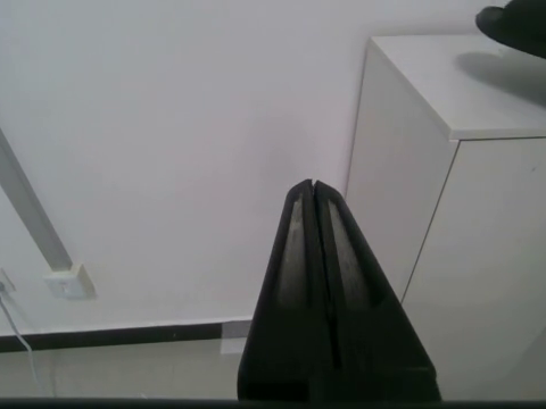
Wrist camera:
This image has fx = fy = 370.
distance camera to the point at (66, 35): 550mm.
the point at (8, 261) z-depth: 833mm.
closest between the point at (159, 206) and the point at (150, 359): The point at (159, 206).
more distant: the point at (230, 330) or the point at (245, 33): The point at (230, 330).
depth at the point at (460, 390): 732mm.
